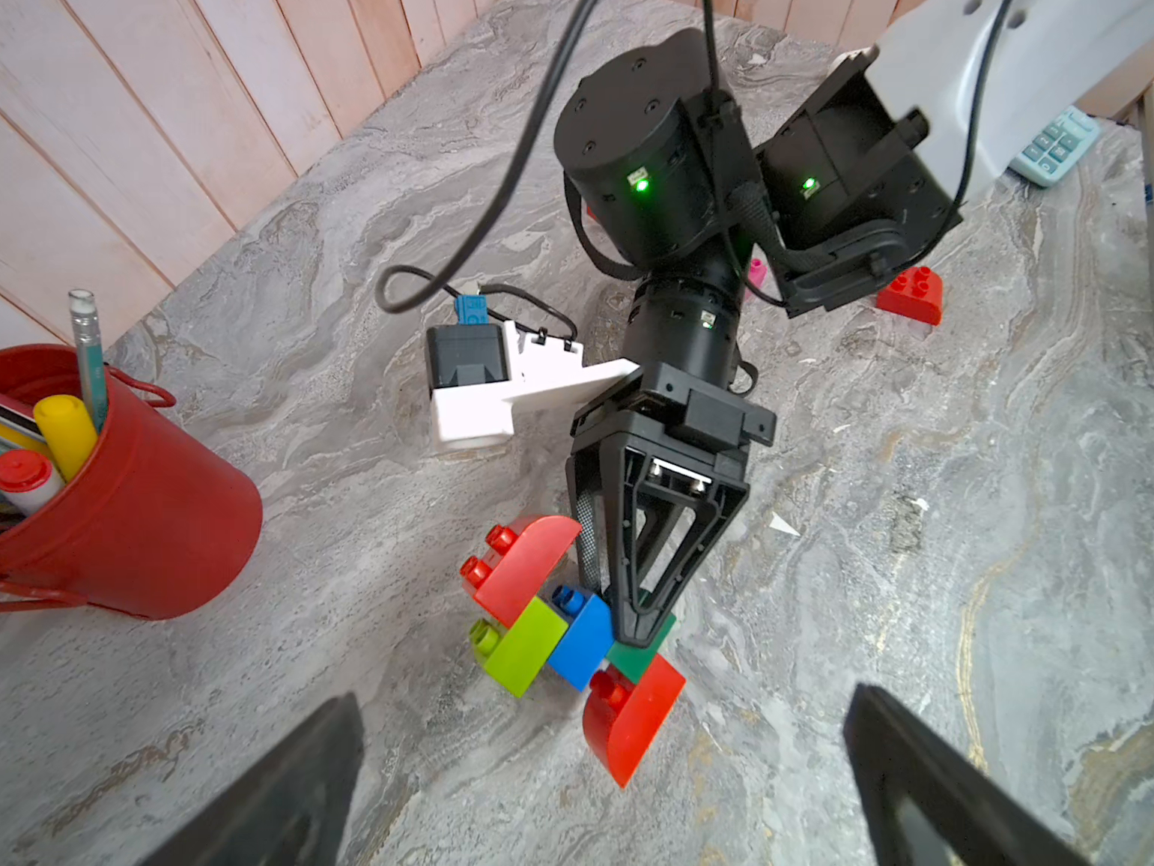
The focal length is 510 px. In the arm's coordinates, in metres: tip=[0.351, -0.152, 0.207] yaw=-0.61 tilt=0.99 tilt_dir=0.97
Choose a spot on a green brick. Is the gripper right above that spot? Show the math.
Green brick: pixel (637, 659)
Spot straight below the gripper: (609, 726)
Offset right in the image ≈ 0.012 m
Offset up in the image ≈ 0.023 m
Image right, in the arm's axes = (cos(yaw), sin(yaw)) = (cos(-0.61), sin(-0.61)) = (0.820, -0.573)
Image up, in the arm's axes = (-sin(yaw), cos(yaw)) = (0.573, 0.820)
Move = offset right × image right + offset up × image up = 0.012 × (0.820, -0.573) + 0.023 × (0.573, 0.820) = (0.023, 0.012) m
Goal = tip + move = (0.351, -0.152) + (0.023, 0.012) = (0.374, -0.140) m
Distance to move = √(0.023² + 0.012²) = 0.026 m
Lined up (within 0.02 m)? 0.026 ≥ 0.02, so no
